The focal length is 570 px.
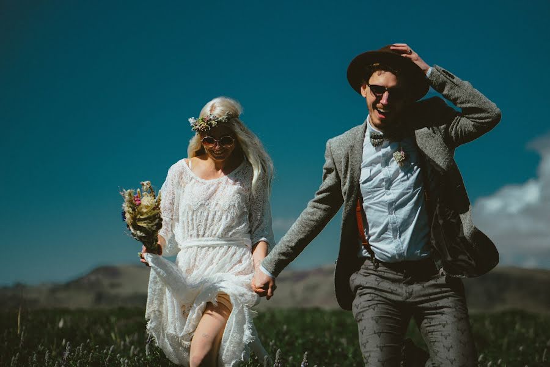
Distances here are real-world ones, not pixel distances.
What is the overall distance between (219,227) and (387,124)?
188cm

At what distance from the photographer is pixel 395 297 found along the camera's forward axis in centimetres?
421

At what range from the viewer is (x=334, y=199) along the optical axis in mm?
4590

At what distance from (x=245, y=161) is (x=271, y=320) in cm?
629

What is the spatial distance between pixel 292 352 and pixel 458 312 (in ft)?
12.5

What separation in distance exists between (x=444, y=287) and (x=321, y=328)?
6.50 m

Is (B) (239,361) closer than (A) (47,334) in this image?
Yes

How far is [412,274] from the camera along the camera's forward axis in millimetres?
4211

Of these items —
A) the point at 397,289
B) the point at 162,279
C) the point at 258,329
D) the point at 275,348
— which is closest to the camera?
the point at 397,289

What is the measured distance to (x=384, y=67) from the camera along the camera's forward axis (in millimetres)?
4277

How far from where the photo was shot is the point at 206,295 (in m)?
5.02

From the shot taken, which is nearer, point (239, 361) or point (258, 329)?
point (239, 361)

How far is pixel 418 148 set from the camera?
426cm

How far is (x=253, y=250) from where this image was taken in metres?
5.46

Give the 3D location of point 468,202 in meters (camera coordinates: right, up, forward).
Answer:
(1.40, -0.14, 4.14)

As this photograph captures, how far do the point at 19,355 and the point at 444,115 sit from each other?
5191mm

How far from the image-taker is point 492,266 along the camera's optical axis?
4.15 metres

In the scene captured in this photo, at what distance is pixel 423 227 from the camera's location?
13.8 ft

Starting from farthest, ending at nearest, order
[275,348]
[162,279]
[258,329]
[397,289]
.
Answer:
[258,329] > [275,348] > [162,279] > [397,289]

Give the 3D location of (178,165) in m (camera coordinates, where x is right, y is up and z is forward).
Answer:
(-0.96, 0.18, 5.72)

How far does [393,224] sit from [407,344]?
3.37 ft

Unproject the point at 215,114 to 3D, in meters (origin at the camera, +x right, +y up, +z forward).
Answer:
(-0.56, 0.65, 5.40)
